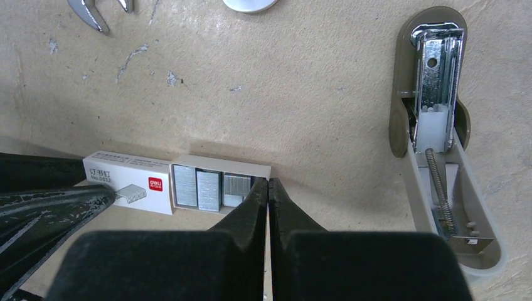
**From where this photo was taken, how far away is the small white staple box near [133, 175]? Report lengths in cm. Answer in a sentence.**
The estimated depth of the small white staple box near [133, 175] from the camera is 15.7 cm.

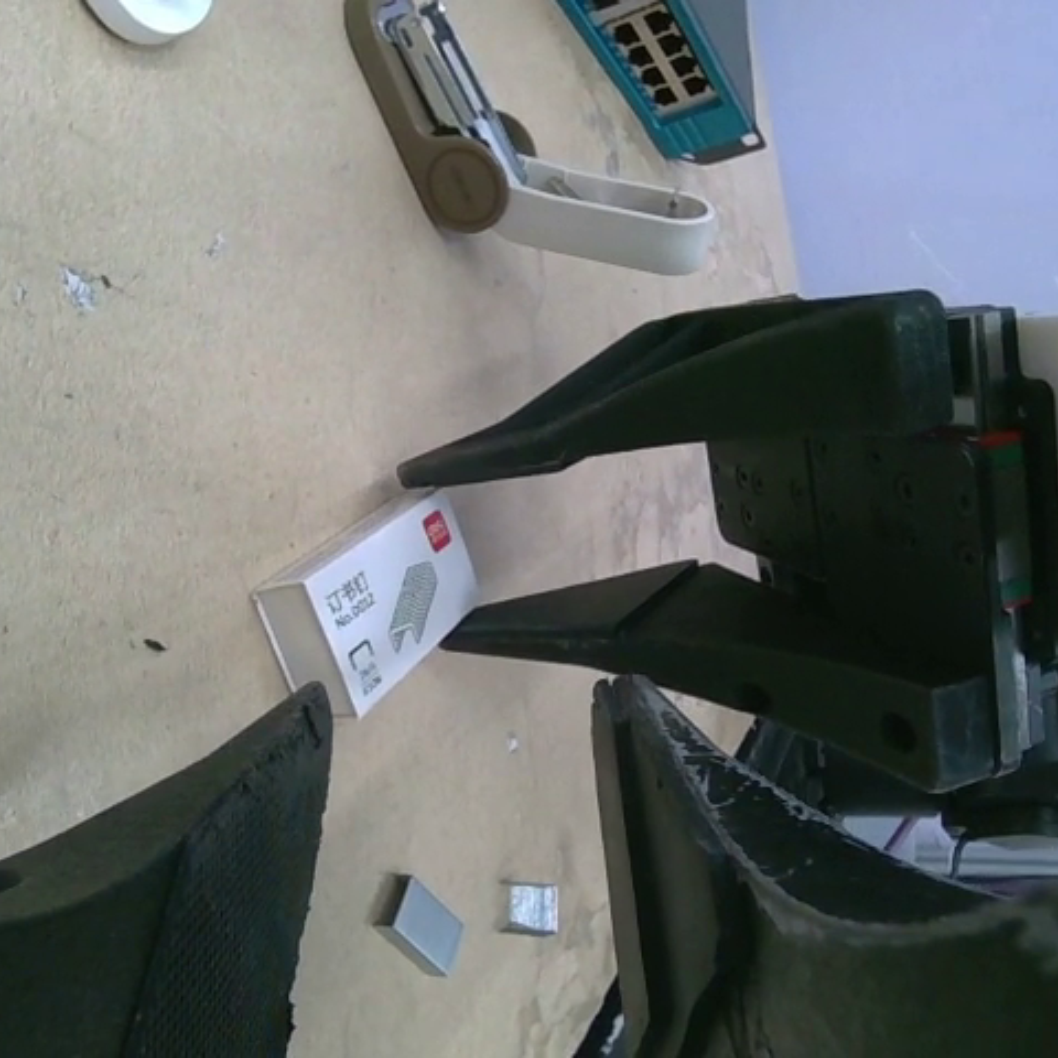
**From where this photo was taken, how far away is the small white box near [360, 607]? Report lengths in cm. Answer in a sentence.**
The estimated depth of the small white box near [360, 607] from the camera is 19.4 cm.

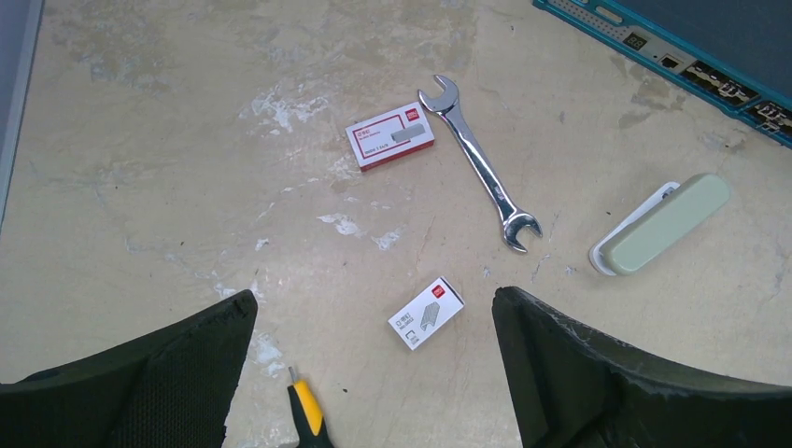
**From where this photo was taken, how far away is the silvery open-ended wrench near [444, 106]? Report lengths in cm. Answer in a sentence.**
The estimated depth of the silvery open-ended wrench near [444, 106] from the camera is 35.3 cm.

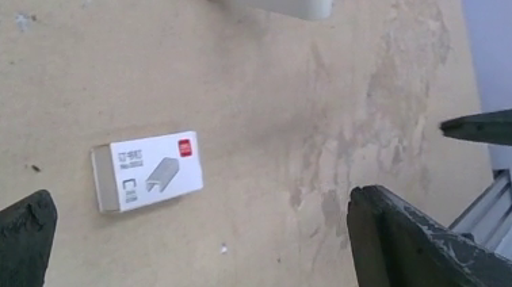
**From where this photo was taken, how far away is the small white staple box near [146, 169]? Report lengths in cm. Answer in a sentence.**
The estimated depth of the small white staple box near [146, 169] from the camera is 27.0 cm.

